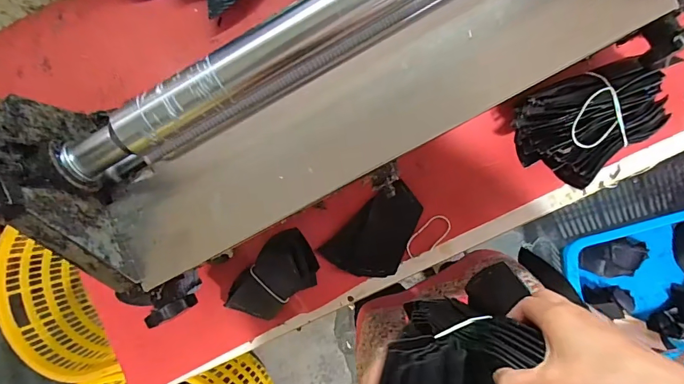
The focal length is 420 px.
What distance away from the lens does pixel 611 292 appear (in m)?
1.183

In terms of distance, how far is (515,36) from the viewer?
34.3cm

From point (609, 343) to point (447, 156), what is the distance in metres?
0.303

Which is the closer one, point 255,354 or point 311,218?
point 311,218

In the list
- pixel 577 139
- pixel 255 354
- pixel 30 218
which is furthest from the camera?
pixel 255 354

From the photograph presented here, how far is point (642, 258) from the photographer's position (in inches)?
47.12

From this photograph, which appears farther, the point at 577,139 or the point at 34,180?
the point at 577,139

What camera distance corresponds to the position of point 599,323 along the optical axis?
0.267 meters

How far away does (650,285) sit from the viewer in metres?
1.194

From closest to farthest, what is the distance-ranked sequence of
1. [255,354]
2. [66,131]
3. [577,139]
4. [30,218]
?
[30,218]
[66,131]
[577,139]
[255,354]

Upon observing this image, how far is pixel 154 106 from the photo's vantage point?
1.082ft

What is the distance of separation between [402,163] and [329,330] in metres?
0.917

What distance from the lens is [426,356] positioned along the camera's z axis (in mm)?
285

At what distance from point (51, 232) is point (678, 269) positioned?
1487mm

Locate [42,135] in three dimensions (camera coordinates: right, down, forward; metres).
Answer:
(-0.251, -0.048, 0.353)

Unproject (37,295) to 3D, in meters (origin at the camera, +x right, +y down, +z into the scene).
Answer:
(-0.886, 0.302, 1.219)

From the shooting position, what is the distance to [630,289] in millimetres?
1192

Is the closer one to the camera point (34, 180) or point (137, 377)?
point (34, 180)

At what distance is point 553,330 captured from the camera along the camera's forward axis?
0.277 meters

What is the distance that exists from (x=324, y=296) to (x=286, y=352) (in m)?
0.846

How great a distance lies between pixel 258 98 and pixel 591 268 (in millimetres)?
1193

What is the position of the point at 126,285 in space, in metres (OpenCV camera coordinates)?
(-0.186, 0.081, 0.361)

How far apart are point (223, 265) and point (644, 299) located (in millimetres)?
1215
